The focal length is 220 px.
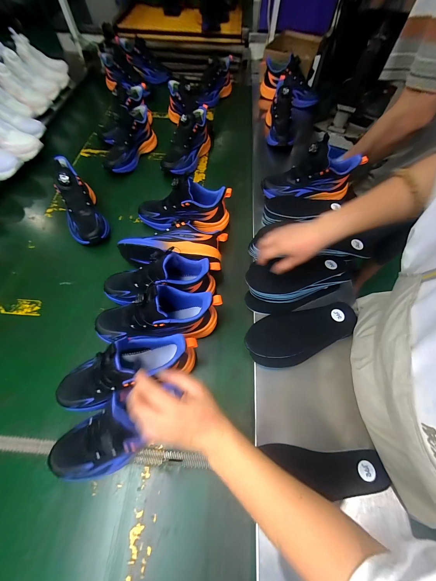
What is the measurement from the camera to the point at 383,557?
0.183 meters

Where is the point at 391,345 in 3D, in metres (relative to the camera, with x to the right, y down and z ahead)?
(0.177, 0.056, 0.226)

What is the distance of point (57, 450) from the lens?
355 millimetres

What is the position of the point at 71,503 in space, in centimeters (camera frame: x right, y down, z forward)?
(-24.2, 35.0, 36.4)

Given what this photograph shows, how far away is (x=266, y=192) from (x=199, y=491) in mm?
686

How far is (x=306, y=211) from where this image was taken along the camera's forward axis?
577 mm

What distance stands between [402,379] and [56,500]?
536mm

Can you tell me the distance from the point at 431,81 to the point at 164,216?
651mm

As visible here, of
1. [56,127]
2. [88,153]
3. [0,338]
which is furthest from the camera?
[56,127]

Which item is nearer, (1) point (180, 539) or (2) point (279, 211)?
(1) point (180, 539)

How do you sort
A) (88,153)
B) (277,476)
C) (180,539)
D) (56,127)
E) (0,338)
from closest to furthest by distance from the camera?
1. (277,476)
2. (180,539)
3. (0,338)
4. (88,153)
5. (56,127)

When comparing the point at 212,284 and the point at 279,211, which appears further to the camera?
the point at 279,211

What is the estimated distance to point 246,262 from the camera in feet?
1.838

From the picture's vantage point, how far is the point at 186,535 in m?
0.338

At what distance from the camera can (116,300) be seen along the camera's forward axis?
19.78 inches

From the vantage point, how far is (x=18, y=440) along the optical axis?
0.403 metres

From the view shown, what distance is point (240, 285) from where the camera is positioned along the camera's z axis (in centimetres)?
53.7

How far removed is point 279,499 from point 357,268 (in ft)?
1.474

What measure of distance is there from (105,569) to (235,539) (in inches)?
7.85

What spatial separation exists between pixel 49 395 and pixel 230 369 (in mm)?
364

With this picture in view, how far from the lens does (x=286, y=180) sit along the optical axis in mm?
639

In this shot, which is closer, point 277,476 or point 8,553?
point 277,476

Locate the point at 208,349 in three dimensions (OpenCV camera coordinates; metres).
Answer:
(-0.020, 0.127, 0.475)
